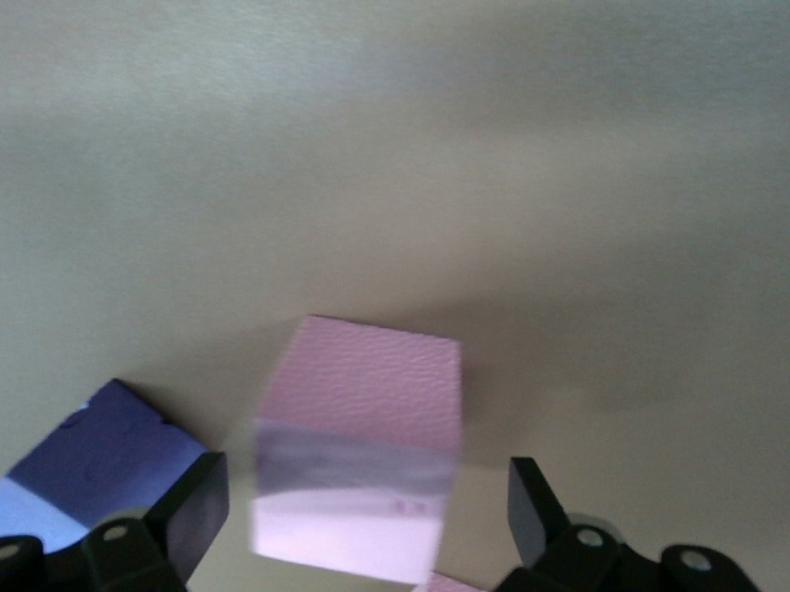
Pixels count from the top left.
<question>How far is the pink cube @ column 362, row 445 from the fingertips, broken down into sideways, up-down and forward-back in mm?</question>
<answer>Left: 0 mm, up: 24 mm, back: 26 mm.</answer>
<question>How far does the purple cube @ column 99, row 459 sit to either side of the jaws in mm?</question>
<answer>Left: 111 mm.</answer>
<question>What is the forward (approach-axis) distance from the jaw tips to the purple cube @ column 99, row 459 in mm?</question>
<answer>27 mm.</answer>
